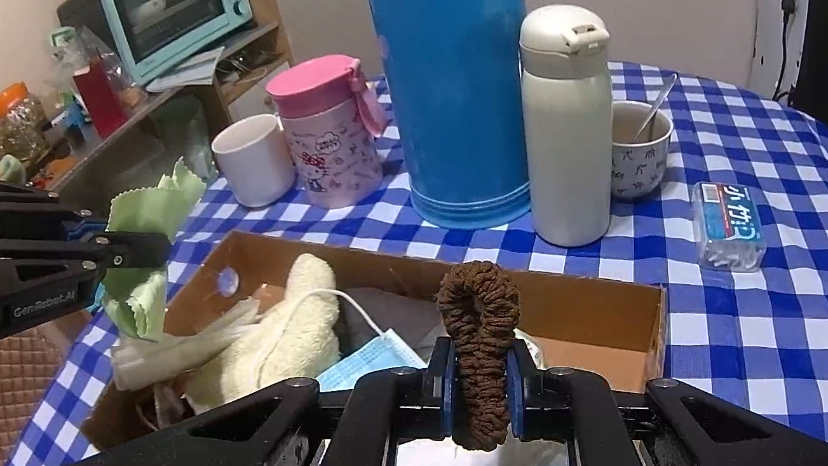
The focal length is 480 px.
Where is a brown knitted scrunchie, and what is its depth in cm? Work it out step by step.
Pixel: (480, 337)
Endpoints: (472, 261), (500, 443)
Span in pixels = √((500 - 472)² + (443 - 261)²) = 184 px
Physical span ≈ 5.2 cm
Distance = focal length · physical span / span in pixels = 480 · 5.2 / 184 = 13.6 cm
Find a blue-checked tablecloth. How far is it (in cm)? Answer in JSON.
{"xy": [767, 306], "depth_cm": 31.0}
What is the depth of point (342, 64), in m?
0.425
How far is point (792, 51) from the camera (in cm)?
64.3
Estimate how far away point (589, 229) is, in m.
0.379
